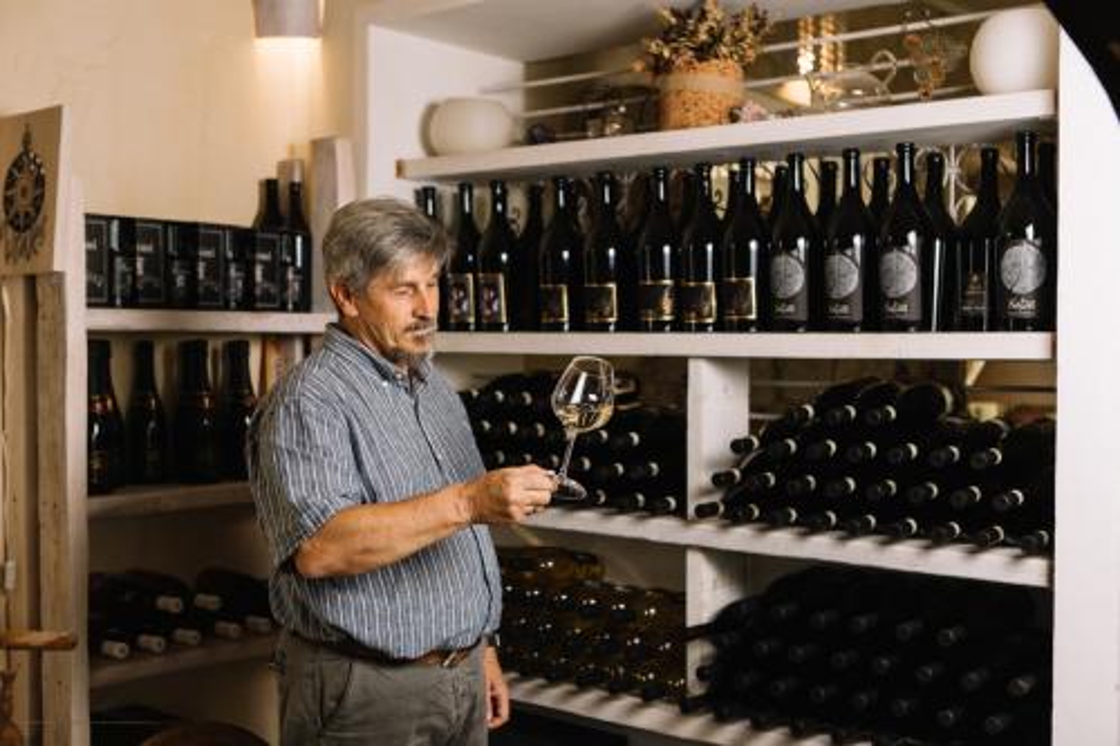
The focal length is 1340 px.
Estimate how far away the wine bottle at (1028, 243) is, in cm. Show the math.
Endpoints: (1029, 131), (1023, 331)
Actual size: about 31.2 cm
Size in pixels = sqrt((1029 - 1023)^2 + (331 - 131)^2) = 200 px
Distance = focal length * actual size / size in pixels = 1340 * 31.2 / 200 = 209.0 cm
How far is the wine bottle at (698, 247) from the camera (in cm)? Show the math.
Endpoints: (700, 164), (698, 331)
Actual size: about 32.3 cm
Size in pixels = sqrt((700 - 698)^2 + (331 - 164)^2) = 167 px
Distance = focal length * actual size / size in pixels = 1340 * 32.3 / 167 = 259.2 cm
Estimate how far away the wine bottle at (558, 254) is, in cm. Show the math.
Endpoints: (561, 176), (561, 332)
Actual size: about 33.1 cm
Size in pixels = 332 - 176 = 156 px
Distance = focal length * actual size / size in pixels = 1340 * 33.1 / 156 = 284.3 cm
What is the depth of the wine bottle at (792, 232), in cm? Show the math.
Endpoints: (793, 153), (792, 332)
Actual size: about 32.0 cm
Size in pixels = sqrt((793 - 792)^2 + (332 - 153)^2) = 179 px
Distance = focal length * actual size / size in pixels = 1340 * 32.0 / 179 = 239.6 cm
